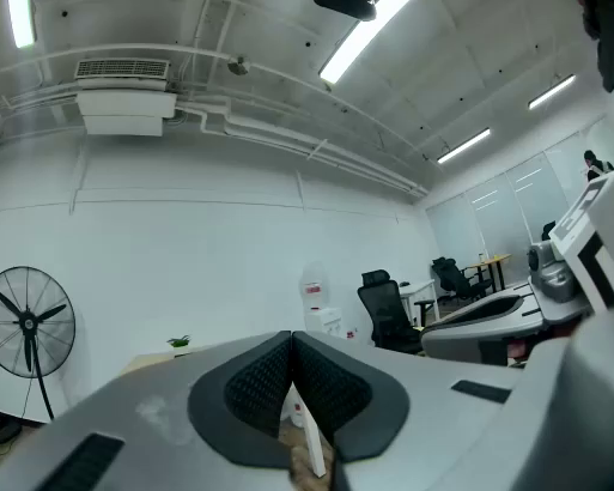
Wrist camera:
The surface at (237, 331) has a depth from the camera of 147 centimetres.
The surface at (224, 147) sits 195 centimetres from the camera.
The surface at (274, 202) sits 211 centimetres from the camera.
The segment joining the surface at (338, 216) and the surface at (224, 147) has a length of 181 centimetres.
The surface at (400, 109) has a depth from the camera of 262 centimetres.
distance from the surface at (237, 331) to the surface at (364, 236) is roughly 227 centimetres
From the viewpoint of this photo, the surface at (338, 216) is 266 centimetres away.
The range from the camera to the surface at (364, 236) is 286 centimetres.
